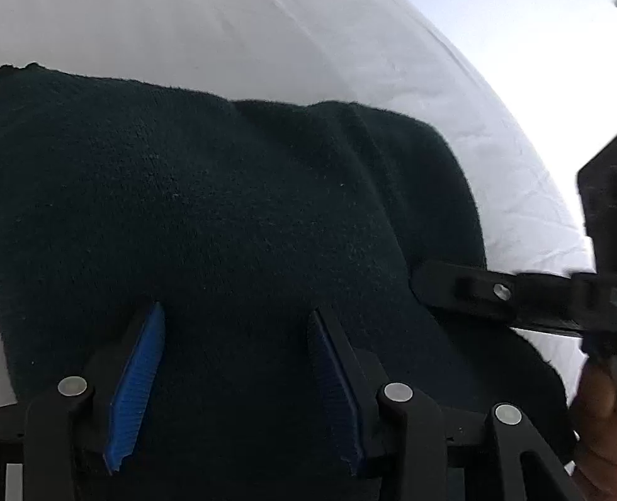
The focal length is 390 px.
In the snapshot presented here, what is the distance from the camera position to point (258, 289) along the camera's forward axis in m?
0.128

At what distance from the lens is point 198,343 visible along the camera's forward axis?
0.116 metres

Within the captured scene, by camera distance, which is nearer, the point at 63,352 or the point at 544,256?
the point at 63,352

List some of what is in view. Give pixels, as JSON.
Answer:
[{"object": "dark green knitted garment", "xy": [196, 214]}]

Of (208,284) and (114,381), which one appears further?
(208,284)

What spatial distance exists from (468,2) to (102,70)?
1.599 metres

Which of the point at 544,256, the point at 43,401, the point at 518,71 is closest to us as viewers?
the point at 43,401

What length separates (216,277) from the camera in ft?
0.407

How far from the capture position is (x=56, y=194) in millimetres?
114

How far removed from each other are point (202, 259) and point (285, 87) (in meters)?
0.185

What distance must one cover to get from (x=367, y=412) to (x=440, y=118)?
0.329 m

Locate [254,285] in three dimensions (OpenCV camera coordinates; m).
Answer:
(-0.018, 0.012, 0.128)

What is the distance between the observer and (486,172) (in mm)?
336

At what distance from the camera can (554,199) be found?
1.240 ft

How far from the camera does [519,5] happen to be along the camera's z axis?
45.00 inches

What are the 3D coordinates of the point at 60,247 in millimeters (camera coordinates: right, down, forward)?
(-81, 0, 109)

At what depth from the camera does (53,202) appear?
11.3 centimetres
